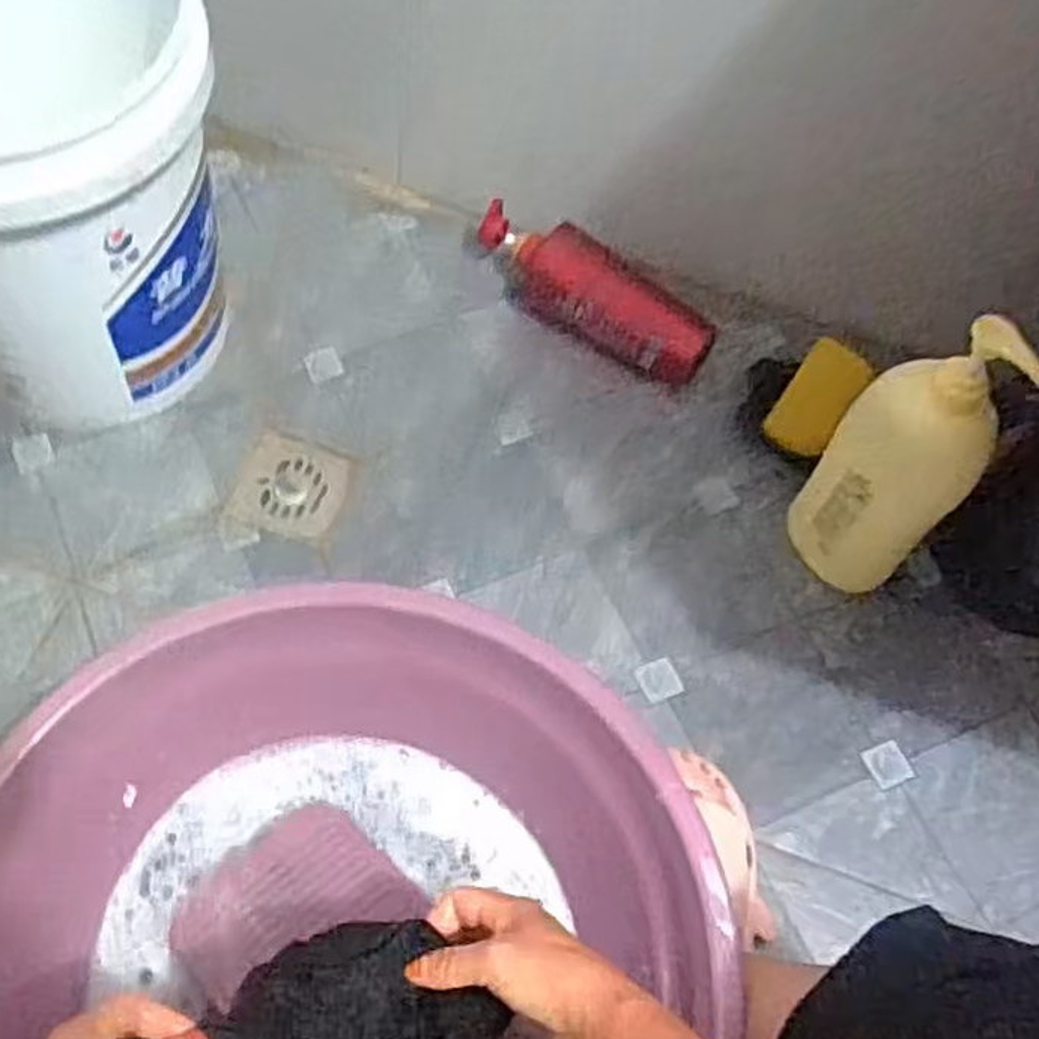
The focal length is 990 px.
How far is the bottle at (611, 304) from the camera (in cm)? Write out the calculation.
Edges: (479, 222), (702, 365)
Real span ≈ 26.7 cm
Span in pixels = √((702 - 479)² + (365 - 222)²) = 265 px
Depth = focal length × real span / span in pixels = 990 × 26.7 / 265 = 99.7 cm
